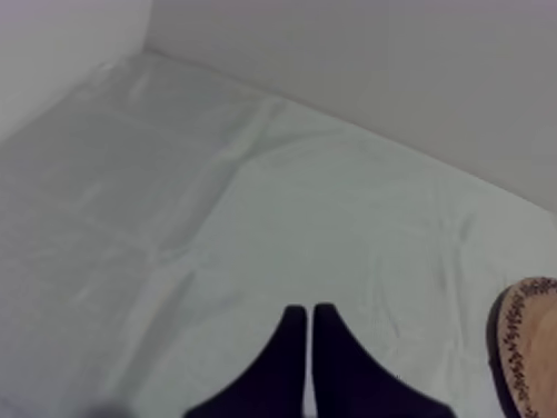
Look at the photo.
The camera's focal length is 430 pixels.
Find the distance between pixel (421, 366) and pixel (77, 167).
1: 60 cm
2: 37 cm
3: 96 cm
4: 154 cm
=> 2
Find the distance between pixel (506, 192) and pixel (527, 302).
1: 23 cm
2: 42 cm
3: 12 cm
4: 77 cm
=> 1
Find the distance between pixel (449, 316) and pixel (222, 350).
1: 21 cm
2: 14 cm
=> 1
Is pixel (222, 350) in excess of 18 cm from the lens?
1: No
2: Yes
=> 2
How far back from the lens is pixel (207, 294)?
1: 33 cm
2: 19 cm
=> 1
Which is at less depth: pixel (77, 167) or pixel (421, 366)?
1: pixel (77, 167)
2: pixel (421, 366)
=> 2
